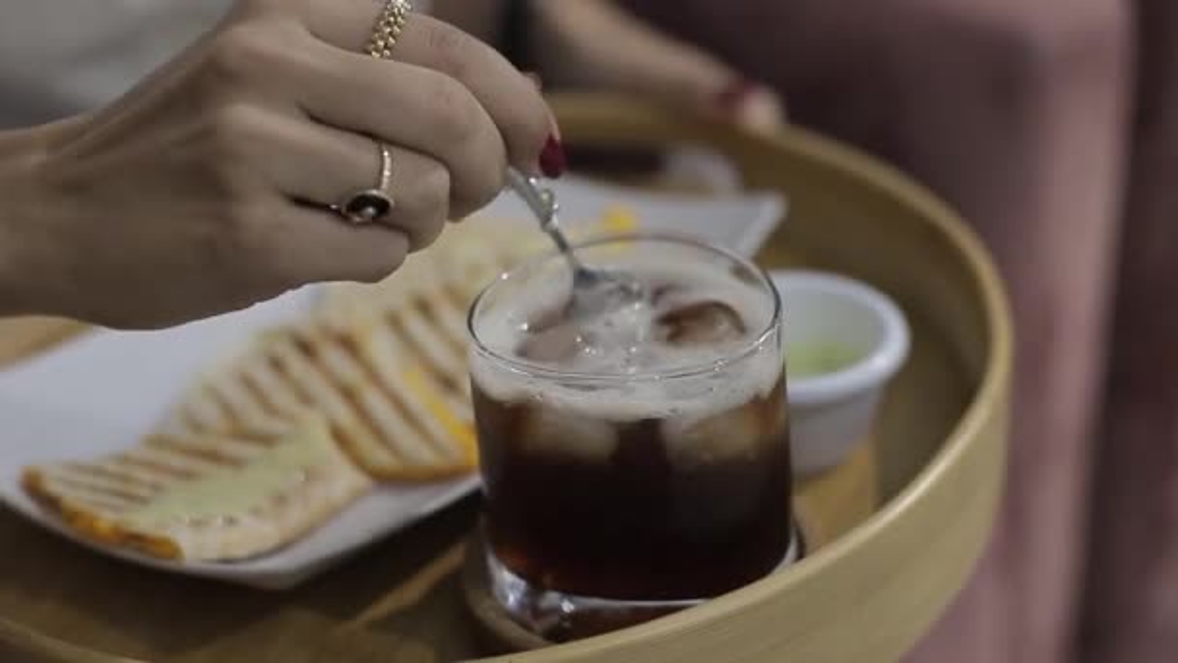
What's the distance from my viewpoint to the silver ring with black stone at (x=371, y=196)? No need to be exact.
52 centimetres.
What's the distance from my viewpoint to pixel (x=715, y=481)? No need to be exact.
56 centimetres.
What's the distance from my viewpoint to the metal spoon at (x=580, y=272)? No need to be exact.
60 centimetres.
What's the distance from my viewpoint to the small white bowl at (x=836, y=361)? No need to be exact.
68 centimetres.
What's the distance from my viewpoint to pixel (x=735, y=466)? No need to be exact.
56 centimetres.
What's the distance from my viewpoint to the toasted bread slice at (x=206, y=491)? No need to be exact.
63 centimetres.
